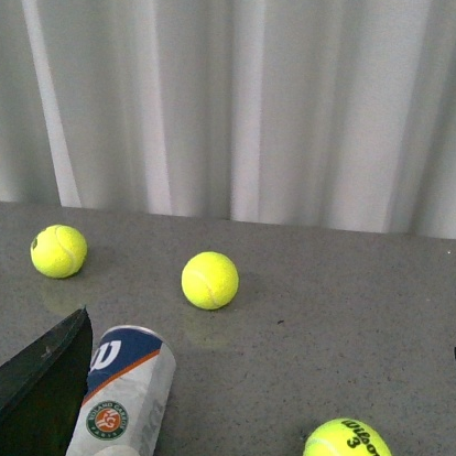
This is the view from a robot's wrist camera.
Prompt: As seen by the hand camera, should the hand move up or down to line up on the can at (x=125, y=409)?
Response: Down

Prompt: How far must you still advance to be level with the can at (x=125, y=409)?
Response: 13.9 cm

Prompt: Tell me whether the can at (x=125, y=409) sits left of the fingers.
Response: Yes

